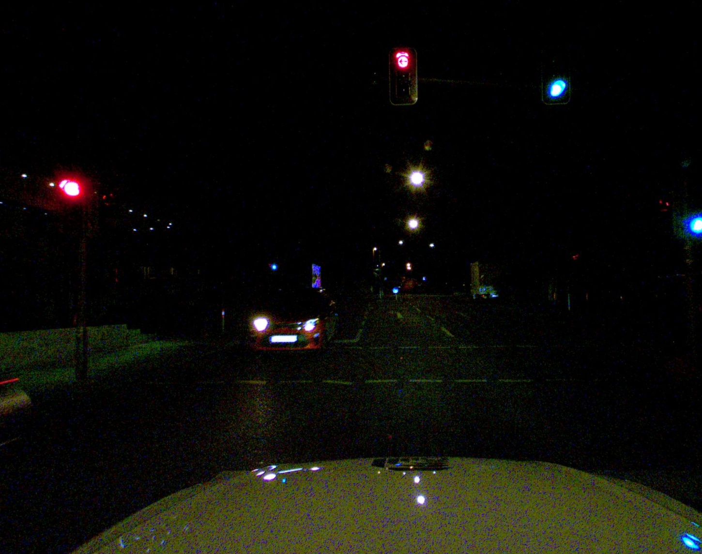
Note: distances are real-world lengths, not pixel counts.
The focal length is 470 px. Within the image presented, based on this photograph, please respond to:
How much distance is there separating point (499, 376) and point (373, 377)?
2.03 m

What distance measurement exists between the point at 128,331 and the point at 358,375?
7.03 m

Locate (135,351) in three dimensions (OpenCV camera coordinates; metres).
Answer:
(-4.69, 1.62, 10.96)

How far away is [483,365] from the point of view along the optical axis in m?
8.51

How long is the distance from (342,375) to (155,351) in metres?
5.05

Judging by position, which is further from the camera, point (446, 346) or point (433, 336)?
point (433, 336)

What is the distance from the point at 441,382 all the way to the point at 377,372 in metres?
1.30

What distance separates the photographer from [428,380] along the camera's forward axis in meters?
7.22

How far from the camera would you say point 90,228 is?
27.5 ft

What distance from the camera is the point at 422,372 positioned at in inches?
311

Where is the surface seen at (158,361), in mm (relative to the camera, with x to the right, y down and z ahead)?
(-3764, 1649, 9784)

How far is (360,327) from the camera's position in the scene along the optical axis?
646 inches

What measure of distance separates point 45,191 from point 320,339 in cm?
569

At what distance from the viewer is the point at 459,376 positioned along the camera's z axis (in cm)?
753

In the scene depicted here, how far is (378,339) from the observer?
1312cm

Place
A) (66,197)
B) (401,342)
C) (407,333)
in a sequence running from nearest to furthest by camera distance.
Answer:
(66,197) → (401,342) → (407,333)

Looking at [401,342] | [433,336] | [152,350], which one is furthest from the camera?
[433,336]

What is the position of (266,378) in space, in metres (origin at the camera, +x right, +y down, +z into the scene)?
(-1.38, 1.65, 7.96)

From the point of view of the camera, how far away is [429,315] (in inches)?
858

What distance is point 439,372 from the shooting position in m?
7.90

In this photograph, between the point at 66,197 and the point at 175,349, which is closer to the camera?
the point at 66,197

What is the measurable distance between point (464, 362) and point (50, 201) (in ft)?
27.5

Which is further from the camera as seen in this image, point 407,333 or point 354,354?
point 407,333
